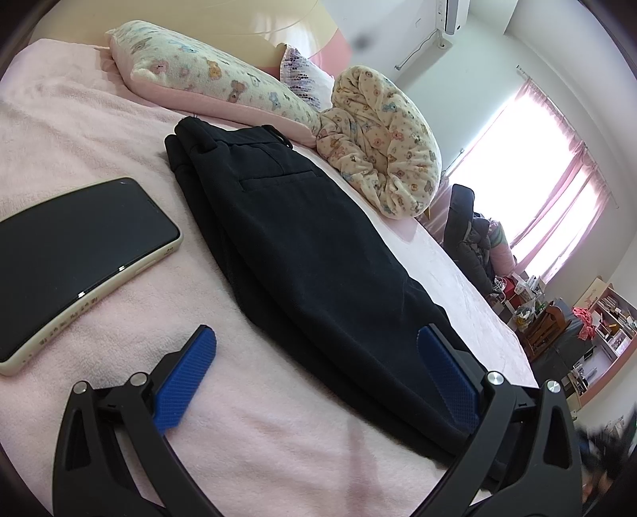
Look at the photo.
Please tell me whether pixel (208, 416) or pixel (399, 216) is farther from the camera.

Pixel (399, 216).

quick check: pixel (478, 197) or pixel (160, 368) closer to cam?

Pixel (160, 368).

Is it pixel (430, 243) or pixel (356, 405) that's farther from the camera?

Pixel (430, 243).

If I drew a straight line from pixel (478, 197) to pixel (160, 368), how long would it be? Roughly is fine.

262 cm.

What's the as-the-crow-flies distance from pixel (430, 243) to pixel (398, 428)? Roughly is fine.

97 cm.

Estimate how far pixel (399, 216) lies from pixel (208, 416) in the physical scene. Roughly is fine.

65 cm.

